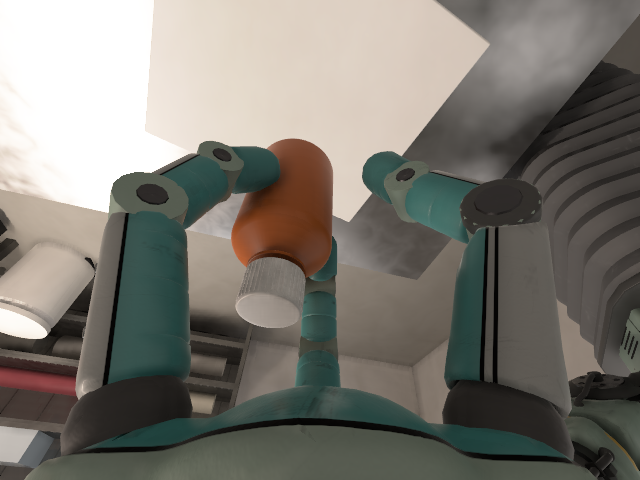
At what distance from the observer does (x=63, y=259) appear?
2104 mm

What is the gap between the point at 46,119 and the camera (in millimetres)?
520

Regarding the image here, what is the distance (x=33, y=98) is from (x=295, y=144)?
2.072ft

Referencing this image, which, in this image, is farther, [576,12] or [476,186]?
[576,12]

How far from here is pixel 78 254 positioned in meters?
2.193

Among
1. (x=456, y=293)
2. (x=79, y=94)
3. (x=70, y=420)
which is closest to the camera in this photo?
(x=70, y=420)

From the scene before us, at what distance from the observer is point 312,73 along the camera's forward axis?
1.047 feet

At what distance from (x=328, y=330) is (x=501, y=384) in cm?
9.3

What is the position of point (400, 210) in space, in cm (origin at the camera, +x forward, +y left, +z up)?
(10.4, -3.0, 1.1)

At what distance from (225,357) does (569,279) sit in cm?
273.8

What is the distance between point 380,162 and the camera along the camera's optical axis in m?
0.112

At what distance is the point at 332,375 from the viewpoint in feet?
0.380

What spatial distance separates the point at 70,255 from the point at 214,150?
9.085ft

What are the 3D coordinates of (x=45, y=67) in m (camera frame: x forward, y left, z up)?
(0.459, 0.445, 0.280)

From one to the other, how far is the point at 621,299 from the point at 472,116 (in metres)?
0.346

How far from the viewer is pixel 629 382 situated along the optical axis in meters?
0.384

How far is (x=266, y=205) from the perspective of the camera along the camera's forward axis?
110 mm

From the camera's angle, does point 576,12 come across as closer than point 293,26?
No

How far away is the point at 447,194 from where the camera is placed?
0.083 metres

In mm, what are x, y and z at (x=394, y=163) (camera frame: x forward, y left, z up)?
(106, -28, 29)

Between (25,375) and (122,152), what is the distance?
2695 mm

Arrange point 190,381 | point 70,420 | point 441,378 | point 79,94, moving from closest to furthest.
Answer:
point 70,420 < point 79,94 < point 190,381 < point 441,378

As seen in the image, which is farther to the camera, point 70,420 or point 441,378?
point 441,378
